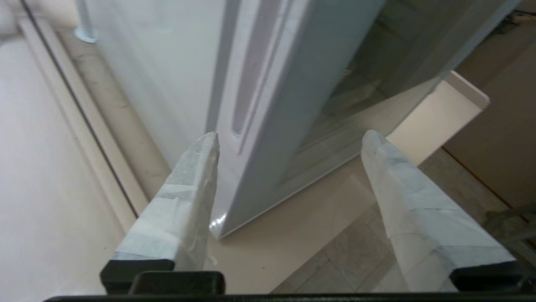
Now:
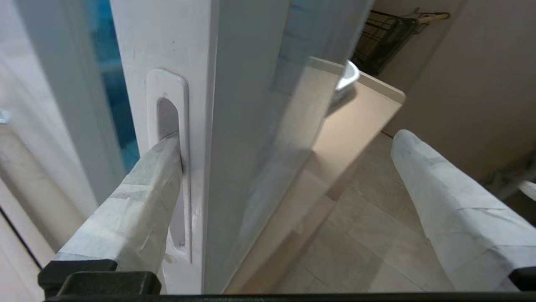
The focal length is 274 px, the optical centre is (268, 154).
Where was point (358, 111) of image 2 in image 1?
[435, 107]
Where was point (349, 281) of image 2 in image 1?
[360, 271]
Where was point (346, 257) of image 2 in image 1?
[361, 248]
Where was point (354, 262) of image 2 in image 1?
[369, 255]
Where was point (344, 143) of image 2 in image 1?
[419, 137]
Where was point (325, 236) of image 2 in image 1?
[346, 223]
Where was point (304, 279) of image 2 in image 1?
[317, 258]
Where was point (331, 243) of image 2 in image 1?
[350, 231]
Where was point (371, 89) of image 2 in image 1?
[451, 87]
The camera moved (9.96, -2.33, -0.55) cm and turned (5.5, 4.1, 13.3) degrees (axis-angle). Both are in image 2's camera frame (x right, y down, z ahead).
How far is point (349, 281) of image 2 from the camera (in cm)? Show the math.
Match in image 1: (360, 271)
Lens distortion: small
Without the rotation = (360, 271) rotated by (-5.5, -4.1, -13.3) degrees = (370, 277)
Disparity in x = 370 - 349 = 21 px
Pixels from centre = 370 - 268 = 102 px
Depth = (focal length * move right - pixels from centre * move ahead) / disparity = (274 * 9.96 - 102 * (-0.55)) / 21 = (2729.04 - (-56.1)) / 21 = 2785.14 / 21 = 132.6 cm
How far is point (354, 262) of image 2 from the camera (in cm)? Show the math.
Match in image 1: (369, 255)
Lens distortion: small
Without the rotation = (369, 255) rotated by (-5.5, -4.1, -13.3) degrees = (374, 258)
Disparity in x = 374 - 354 = 20 px
Pixels from centre = 374 - 268 = 106 px
Depth = (focal length * move right - pixels from centre * move ahead) / disparity = (274 * 9.96 - 106 * (-0.55)) / 20 = (2729.04 - (-58.3)) / 20 = 2787.34 / 20 = 139.4 cm
